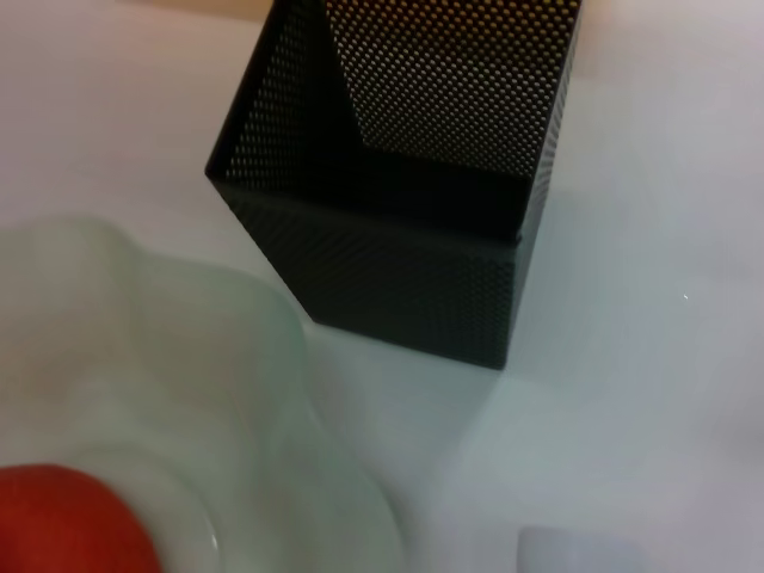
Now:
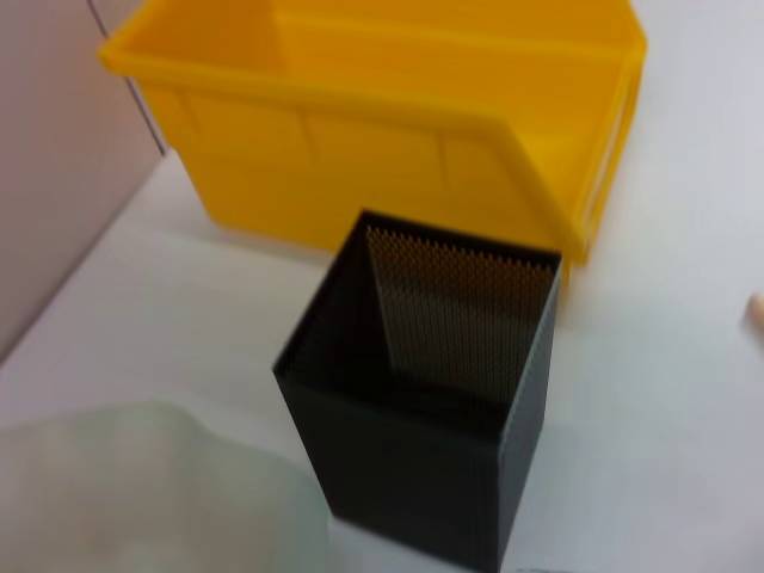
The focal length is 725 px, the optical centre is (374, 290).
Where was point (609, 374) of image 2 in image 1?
[624, 131]
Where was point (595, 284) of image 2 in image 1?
[606, 18]
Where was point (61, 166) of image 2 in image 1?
out of view
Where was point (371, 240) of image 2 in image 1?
out of view
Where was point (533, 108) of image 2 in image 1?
out of view
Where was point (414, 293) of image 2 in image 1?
[387, 50]
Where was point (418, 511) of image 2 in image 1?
[412, 319]
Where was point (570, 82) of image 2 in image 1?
out of view
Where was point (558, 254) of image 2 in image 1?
out of view
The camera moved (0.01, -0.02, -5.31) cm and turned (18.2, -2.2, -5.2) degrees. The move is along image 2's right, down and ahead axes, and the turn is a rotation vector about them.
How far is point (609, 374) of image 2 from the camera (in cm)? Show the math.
Match in image 1: (624, 131)
Lens distortion: small
Without the rotation = (624, 131) rotated by (-18.2, 2.2, 5.2) degrees = (655, 388)
Disparity in x = 655 − 609 = 46 px
Pixels from centre = 655 − 374 = 281 px
Depth = (focal length × move right − pixels from centre × move ahead) / disparity = (725 × 0.01 − 281 × (-5.31)) / 46 = (7.25 − (-1492.11)) / 46 = 1499.36 / 46 = 32.6 cm
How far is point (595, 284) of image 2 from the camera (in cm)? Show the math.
Match in image 1: (606, 18)
Lens distortion: small
Without the rotation = (606, 18) rotated by (-18.2, 2.2, 5.2) degrees = (635, 280)
Disparity in x = 635 − 595 = 40 px
Pixels from centre = 635 − 374 = 261 px
Depth = (focal length × move right − pixels from centre × move ahead) / disparity = (725 × 0.01 − 261 × (-5.31)) / 40 = (7.25 − (-1385.91)) / 40 = 1393.16 / 40 = 34.8 cm
